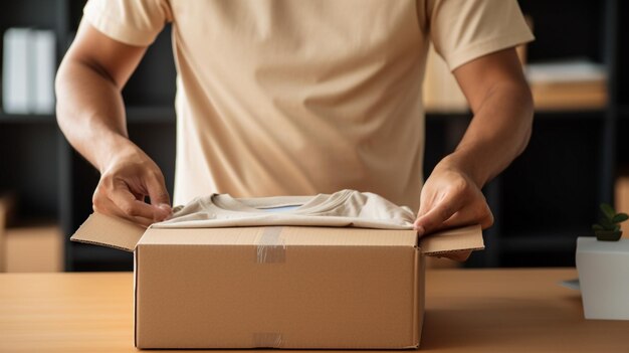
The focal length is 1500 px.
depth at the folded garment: 5.7 ft
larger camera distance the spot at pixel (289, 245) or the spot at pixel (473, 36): the spot at pixel (473, 36)
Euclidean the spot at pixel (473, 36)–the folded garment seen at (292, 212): 1.7 ft
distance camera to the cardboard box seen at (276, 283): 5.3 ft
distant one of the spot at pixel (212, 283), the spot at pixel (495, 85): the spot at pixel (495, 85)
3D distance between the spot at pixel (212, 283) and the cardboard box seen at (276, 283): 0.2 ft
